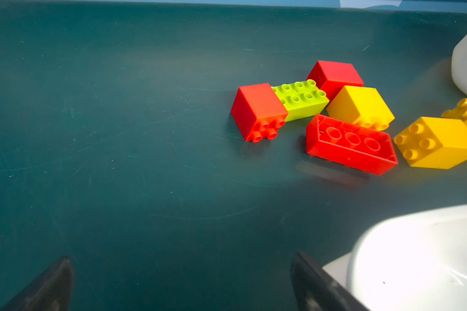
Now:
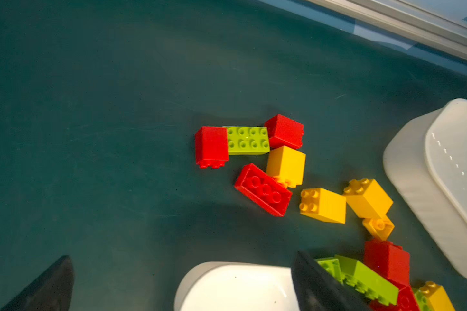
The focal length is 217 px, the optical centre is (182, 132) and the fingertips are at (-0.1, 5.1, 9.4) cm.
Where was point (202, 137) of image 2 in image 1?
[244, 97]
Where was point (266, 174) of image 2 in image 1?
[342, 121]
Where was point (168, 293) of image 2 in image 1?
out of view
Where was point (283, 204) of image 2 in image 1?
[386, 149]
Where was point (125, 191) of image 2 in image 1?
[165, 195]
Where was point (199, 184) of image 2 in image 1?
[260, 163]
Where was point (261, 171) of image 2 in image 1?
[334, 120]
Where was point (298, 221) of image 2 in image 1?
[416, 176]
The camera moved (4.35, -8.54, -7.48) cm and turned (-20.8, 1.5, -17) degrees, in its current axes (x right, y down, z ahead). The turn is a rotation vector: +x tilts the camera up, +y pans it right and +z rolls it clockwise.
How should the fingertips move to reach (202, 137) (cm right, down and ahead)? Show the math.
Match in image 1: (244, 97)
Lens distortion: small
With the camera's turn undone = (244, 97) rotated by (20.8, -1.5, 17) degrees = (266, 32)
Disparity in y = 32 - 137 = -105 px
Pixels from centre = 32 - 132 = -100 px
Depth = (focal length * move down - pixels from centre * move ahead) / disparity = (217 * (-8.54) - (-100) * (-7.48)) / (-105) = (-1853.18 - 748) / (-105) = -2601.18 / (-105) = 24.8 cm
Right of the camera = (x - centre x) * depth / focal length = (202 - 182) * 24.8 / 217 = 2.3 cm
Down from the camera = (y - centre y) * depth / focal length = (137 - 132) * 24.8 / 217 = 0.6 cm
From the fingertips = (right, down, depth) - fingertips = (2.3, 0.6, 24.8) - (-0.1, 5.1, 9.4) = (2.4, -4.5, 15.4) cm
Between the fingers? no
